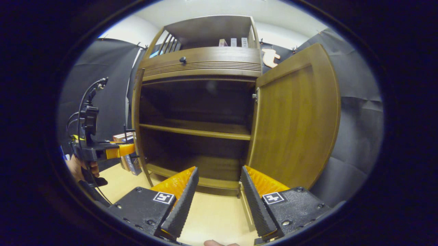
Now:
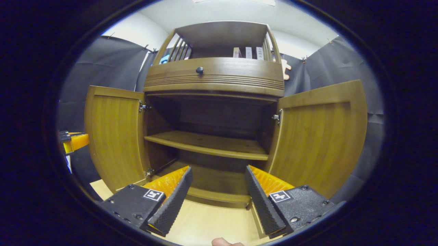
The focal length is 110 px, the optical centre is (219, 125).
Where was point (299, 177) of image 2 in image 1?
[276, 153]
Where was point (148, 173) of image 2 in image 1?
[142, 160]
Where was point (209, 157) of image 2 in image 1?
[200, 144]
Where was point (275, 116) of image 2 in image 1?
[254, 95]
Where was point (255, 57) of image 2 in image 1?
[239, 46]
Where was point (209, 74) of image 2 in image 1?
[192, 62]
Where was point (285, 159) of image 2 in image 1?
[264, 134]
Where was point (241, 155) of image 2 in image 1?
[225, 135]
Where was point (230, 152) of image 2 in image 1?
[214, 132]
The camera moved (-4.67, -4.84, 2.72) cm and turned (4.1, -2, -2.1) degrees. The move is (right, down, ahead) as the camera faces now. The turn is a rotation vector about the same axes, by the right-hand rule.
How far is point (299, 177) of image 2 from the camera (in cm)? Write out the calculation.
Match in image 1: (276, 153)
Lens distortion: too large to triangulate
Depth ≈ 16.1 cm
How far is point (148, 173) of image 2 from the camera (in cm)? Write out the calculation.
Match in image 1: (142, 160)
Lens distortion: too large to triangulate
Depth ≈ 43.8 cm
